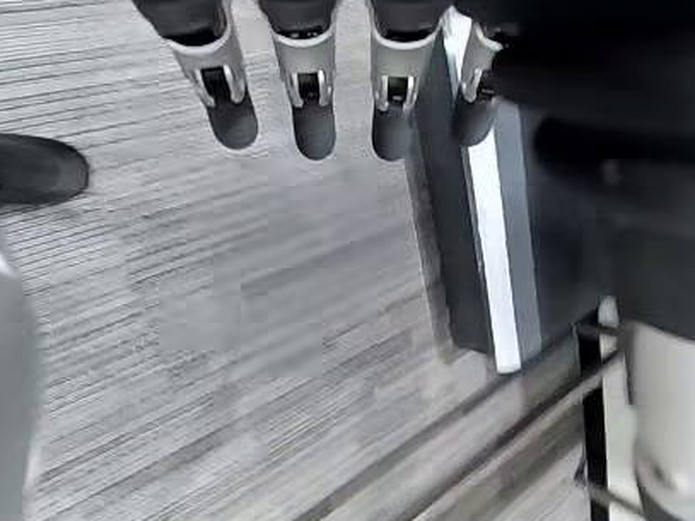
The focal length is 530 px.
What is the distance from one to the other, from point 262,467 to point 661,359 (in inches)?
29.21

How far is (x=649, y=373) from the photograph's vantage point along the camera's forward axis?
2.72 inches

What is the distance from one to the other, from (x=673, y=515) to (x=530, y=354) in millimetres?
756

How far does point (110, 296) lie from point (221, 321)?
0.129 m

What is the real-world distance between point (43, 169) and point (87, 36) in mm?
143

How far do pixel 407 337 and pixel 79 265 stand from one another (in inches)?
18.55

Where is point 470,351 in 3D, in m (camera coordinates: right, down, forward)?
(0.219, 0.162, 0.930)

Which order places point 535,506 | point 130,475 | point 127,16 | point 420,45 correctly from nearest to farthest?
1. point 420,45
2. point 127,16
3. point 130,475
4. point 535,506

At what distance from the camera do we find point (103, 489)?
63.0 centimetres

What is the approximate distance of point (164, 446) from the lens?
0.661 m

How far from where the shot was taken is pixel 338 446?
2.640 feet

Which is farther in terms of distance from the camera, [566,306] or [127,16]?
[566,306]

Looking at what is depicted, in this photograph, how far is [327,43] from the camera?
0.152m

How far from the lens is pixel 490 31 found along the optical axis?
0.071 m

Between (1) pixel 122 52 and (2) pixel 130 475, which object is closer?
(1) pixel 122 52

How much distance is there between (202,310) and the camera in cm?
66.2

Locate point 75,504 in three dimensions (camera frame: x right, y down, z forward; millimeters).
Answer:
(-301, 273, 616)

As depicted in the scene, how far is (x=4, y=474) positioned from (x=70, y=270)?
0.542m

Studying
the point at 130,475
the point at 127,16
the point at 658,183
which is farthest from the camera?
the point at 130,475

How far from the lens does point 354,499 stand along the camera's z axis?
2.747ft

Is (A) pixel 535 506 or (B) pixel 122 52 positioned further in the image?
(A) pixel 535 506

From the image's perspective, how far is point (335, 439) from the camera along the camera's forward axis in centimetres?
79.8

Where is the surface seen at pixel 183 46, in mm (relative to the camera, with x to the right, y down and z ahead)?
(-38, -49, 129)
